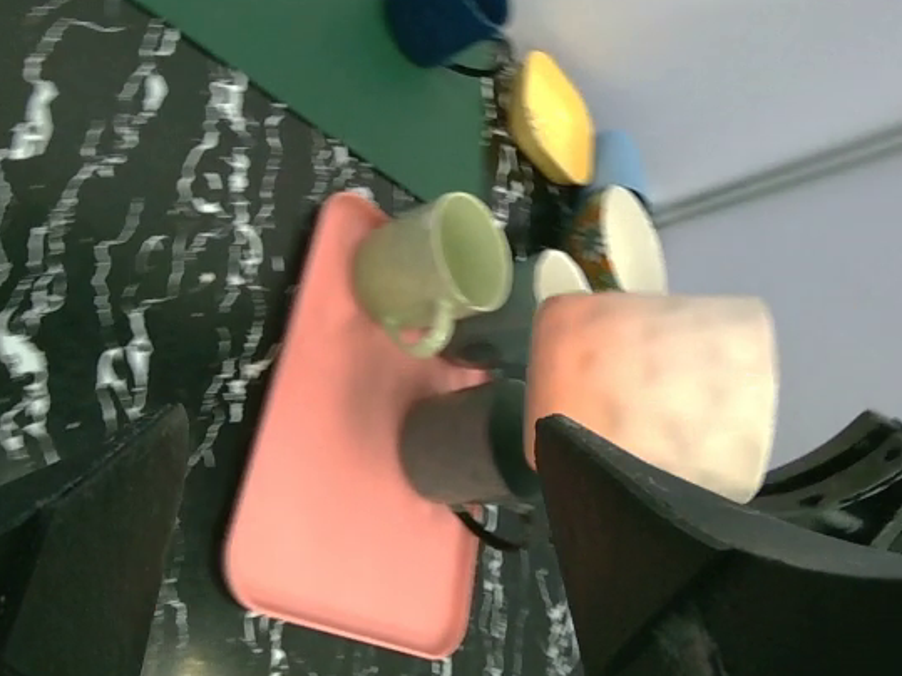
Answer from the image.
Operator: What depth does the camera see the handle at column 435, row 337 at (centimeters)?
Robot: Approximately 42.7 cm.
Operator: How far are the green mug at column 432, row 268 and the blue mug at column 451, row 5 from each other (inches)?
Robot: Estimated: 10.4 in.
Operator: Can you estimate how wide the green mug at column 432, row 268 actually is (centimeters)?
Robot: It measures about 11.8 cm.
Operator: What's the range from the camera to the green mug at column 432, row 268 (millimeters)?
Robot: Around 445 mm.
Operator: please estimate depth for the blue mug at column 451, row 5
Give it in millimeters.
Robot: The depth is 555 mm.
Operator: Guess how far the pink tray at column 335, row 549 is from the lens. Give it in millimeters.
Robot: It's roughly 432 mm from the lens.
